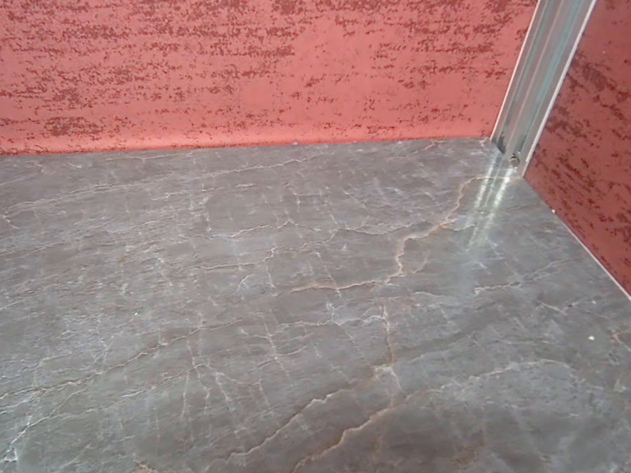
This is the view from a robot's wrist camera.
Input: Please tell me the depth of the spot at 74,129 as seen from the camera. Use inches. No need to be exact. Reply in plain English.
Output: Roughly 16 in.
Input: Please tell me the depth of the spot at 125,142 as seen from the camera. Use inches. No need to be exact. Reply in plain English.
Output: Roughly 17 in.
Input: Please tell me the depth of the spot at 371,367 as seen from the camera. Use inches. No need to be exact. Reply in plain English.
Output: Roughly 9 in.
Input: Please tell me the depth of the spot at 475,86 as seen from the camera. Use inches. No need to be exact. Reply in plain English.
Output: Roughly 18 in.
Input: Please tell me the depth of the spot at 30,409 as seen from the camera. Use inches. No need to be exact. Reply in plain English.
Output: Roughly 8 in.
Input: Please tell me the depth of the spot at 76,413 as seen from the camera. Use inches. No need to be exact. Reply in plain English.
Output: Roughly 8 in.
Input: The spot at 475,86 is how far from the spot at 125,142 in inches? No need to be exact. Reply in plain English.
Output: Just about 15 in.
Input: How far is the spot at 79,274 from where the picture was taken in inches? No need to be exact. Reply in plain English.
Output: Approximately 11 in.
